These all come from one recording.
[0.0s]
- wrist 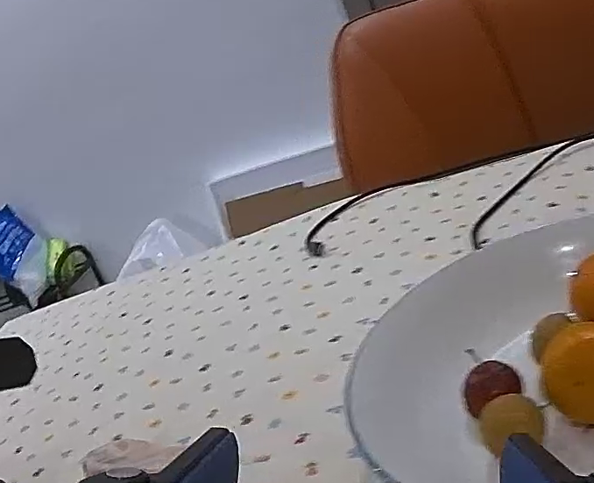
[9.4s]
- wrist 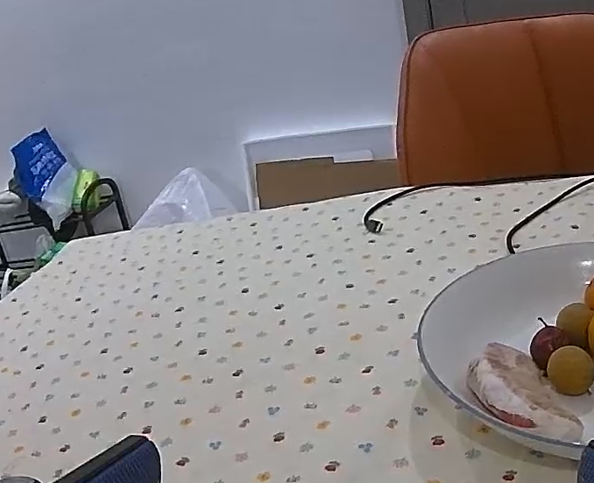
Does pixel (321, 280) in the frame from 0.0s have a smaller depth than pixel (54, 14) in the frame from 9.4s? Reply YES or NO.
YES.

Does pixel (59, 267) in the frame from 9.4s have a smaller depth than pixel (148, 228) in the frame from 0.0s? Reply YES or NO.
YES.

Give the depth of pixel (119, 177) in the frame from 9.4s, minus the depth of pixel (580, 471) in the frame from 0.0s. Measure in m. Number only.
1.92

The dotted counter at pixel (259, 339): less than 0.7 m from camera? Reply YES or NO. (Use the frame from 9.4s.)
YES.

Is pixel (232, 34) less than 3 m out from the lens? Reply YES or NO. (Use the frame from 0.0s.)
YES.

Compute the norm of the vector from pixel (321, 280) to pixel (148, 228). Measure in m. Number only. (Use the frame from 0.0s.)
1.44

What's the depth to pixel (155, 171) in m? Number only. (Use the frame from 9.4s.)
2.09

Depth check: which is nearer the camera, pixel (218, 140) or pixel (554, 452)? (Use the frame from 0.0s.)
pixel (554, 452)

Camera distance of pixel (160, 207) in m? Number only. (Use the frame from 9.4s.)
1.90

